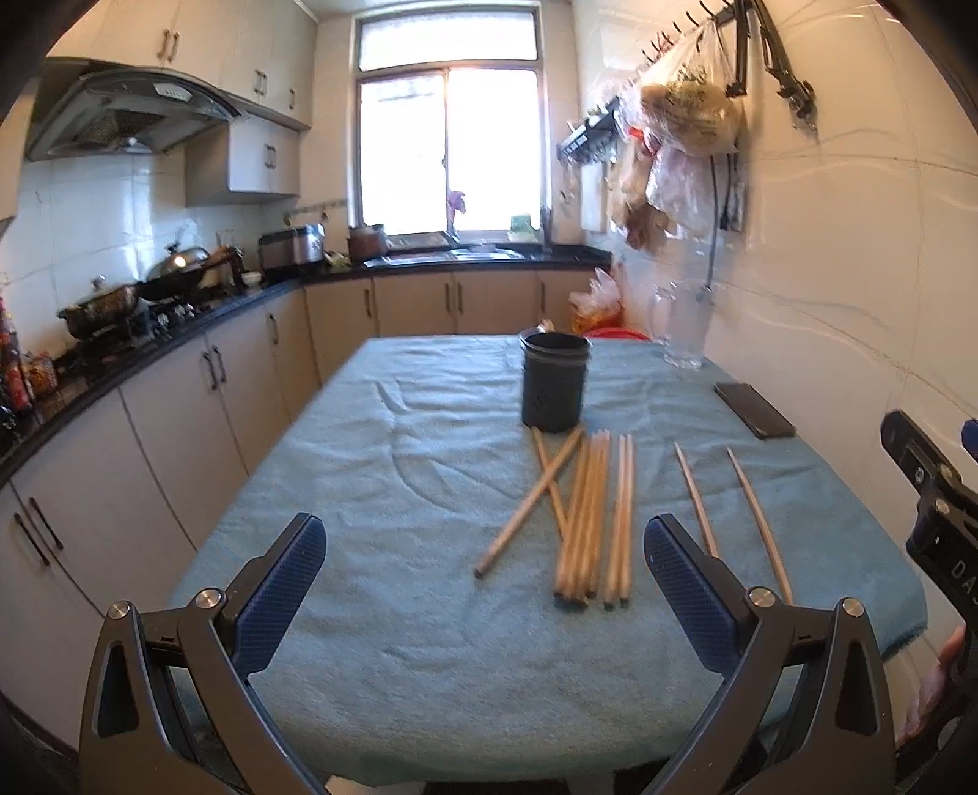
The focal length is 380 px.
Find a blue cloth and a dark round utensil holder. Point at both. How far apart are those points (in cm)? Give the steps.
Blue cloth: at (409, 669), depth ≈ 18.0 cm
Dark round utensil holder: at (555, 360), depth ≈ 39.5 cm
Offset in the image plane ≈ 23.7 cm
Depth offset = 39.5 - 18.0 = 21.5 cm
Total distance = √(offset in the image plane² + depth offset²) = √(23.7² + 21.5²) = 32.0 cm
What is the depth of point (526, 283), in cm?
160.1
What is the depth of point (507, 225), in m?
2.06
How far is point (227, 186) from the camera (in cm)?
114.4
